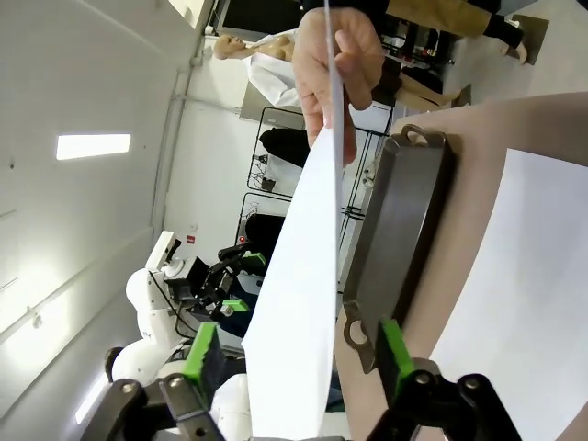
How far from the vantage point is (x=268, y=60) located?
1877 millimetres

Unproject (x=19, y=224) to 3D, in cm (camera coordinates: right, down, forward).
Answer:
(-183.4, -4.2, 164.6)

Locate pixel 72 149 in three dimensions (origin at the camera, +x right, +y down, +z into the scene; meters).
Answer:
(-1.749, -0.633, 2.111)

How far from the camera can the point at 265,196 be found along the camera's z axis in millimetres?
4464

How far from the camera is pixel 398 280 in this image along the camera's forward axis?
0.53 meters

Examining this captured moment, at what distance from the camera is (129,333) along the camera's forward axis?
12.895 feet

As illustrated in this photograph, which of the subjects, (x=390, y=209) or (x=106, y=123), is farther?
(x=106, y=123)

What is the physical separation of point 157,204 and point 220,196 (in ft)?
2.88

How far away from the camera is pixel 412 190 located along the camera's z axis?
54.0 centimetres

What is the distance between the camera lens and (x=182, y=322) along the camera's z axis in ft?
2.00

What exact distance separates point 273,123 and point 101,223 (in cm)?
247.2

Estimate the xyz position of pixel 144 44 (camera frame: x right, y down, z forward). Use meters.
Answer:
(-1.511, -1.841, 2.682)

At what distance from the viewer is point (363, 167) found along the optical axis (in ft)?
14.56

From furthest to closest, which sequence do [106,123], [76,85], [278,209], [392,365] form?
1. [278,209]
2. [106,123]
3. [76,85]
4. [392,365]

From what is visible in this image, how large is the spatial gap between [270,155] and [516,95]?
10.832 ft

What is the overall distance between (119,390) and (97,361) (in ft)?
12.99

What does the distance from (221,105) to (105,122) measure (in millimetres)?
1960

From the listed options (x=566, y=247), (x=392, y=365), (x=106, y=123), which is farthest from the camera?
(x=106, y=123)

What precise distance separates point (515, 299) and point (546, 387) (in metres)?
0.09

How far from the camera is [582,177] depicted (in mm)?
190

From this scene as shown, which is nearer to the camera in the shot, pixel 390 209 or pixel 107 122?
pixel 390 209

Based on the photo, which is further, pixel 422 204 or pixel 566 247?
pixel 422 204

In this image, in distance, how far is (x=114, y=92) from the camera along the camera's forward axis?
2481 mm
